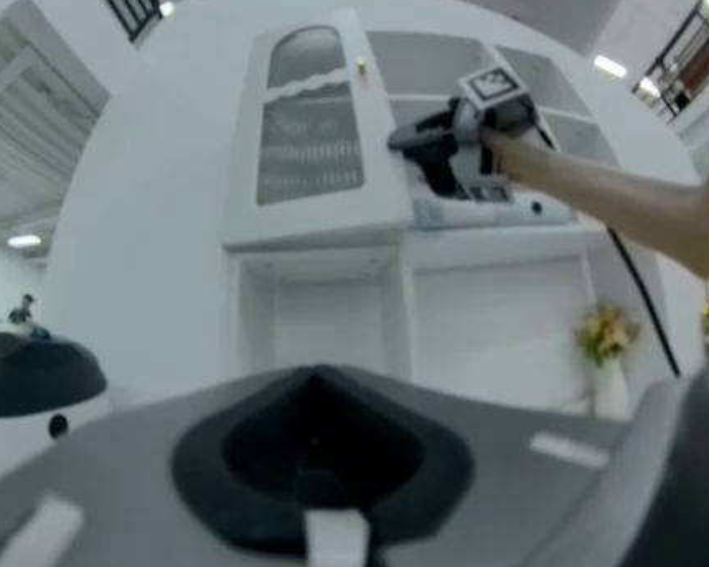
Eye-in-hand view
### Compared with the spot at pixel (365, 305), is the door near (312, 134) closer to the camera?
Yes

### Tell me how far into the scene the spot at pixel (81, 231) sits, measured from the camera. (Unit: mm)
594 millimeters

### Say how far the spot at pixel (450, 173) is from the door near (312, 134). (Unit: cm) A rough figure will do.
26 centimeters

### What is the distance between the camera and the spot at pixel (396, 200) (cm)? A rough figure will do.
32 centimeters

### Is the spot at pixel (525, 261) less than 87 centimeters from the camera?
Yes

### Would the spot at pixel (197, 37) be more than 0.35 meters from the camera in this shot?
Yes

